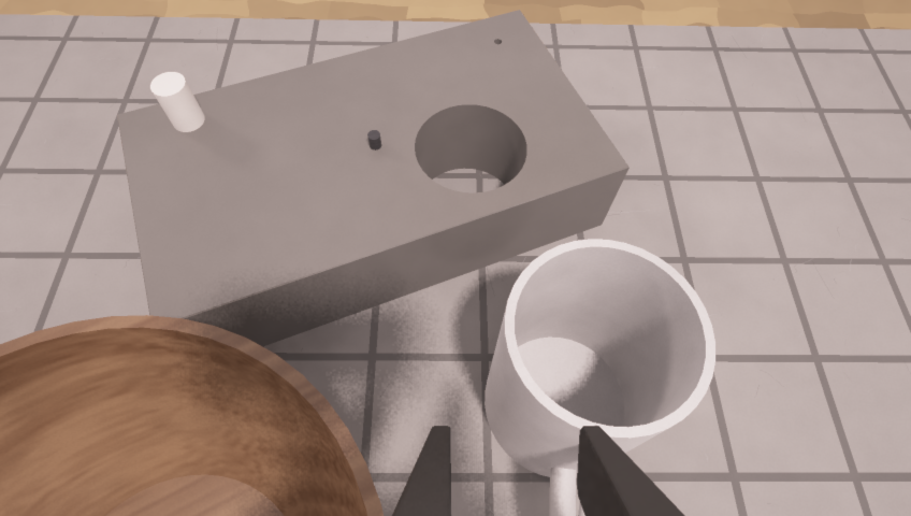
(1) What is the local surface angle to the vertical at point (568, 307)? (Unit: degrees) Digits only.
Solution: 0
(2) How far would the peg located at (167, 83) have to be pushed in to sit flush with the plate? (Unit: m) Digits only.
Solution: 0.023
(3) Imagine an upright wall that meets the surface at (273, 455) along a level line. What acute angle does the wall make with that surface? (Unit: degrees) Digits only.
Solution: 32
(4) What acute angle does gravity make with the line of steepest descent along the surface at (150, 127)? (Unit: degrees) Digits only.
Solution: 90
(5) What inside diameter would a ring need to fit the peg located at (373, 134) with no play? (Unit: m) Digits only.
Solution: 0.006
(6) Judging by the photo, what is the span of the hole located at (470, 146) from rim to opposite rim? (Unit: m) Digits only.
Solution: 0.053
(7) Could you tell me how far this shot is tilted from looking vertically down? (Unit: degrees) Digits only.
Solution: 29
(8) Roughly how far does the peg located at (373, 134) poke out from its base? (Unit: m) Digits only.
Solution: 0.007
